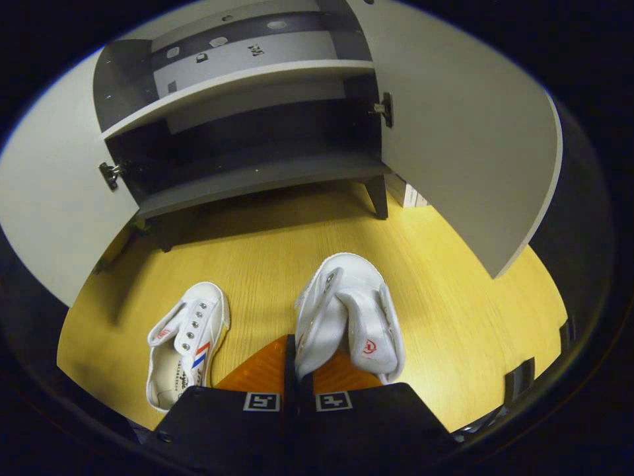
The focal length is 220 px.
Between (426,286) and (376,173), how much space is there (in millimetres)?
204

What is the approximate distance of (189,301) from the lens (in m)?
0.225

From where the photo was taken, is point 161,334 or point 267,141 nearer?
point 161,334

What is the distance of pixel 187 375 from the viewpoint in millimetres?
132

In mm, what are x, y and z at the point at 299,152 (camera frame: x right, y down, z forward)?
(-32, -195, 390)

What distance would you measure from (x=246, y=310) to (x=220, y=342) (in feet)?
0.219

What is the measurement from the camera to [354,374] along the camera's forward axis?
87 mm

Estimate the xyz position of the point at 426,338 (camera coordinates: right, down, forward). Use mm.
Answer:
(141, 140, 208)

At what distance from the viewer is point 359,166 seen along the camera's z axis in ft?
1.005

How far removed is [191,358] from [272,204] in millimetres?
389

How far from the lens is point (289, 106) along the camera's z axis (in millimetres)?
445

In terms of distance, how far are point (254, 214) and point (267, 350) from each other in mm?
372

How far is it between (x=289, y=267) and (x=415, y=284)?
193mm

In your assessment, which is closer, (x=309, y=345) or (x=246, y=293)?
(x=309, y=345)

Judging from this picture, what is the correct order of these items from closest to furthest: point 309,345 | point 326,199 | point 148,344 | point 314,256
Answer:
point 309,345
point 148,344
point 314,256
point 326,199

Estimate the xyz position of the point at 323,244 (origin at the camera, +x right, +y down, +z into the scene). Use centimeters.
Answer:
(1.1, 1.3, 35.3)

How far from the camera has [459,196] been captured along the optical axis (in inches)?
6.12

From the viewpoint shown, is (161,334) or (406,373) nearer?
(161,334)

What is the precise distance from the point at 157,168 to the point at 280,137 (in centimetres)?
33.2

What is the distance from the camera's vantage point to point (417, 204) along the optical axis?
1.365ft

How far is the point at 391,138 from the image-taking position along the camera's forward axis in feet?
0.805

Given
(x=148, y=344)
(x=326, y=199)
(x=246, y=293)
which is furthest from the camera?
(x=326, y=199)

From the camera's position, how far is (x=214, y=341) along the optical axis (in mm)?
196
